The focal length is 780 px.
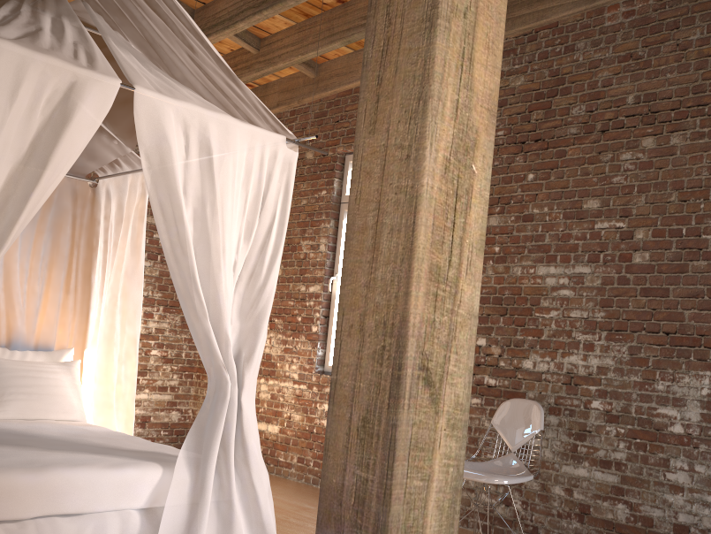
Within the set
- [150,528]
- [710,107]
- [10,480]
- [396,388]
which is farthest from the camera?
[710,107]

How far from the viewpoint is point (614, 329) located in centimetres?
439

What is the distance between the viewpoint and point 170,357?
7.36 m

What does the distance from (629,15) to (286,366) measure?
12.2ft

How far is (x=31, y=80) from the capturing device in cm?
306

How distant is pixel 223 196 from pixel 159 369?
4.07m

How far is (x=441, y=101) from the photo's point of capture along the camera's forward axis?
6.81 ft

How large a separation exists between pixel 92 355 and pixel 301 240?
2.00m

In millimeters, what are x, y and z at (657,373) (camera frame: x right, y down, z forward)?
(1668, 584, 4160)

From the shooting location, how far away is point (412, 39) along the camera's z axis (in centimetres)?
214

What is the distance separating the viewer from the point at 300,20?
19.5ft

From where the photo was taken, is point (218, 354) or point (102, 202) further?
point (102, 202)

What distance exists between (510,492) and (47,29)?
3.28 meters

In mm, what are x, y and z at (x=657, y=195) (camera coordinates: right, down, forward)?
(1703, -404, 4328)

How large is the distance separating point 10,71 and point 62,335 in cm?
278

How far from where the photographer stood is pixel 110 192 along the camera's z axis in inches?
214

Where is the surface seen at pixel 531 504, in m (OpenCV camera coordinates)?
(1.08, 1.45, 4.61)

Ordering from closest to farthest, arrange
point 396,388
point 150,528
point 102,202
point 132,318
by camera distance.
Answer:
point 396,388
point 150,528
point 132,318
point 102,202

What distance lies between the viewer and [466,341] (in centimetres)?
215

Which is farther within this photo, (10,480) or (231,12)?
(231,12)

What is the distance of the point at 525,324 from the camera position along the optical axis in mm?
4848

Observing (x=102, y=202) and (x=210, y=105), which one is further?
(x=102, y=202)

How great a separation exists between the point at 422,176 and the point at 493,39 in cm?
50
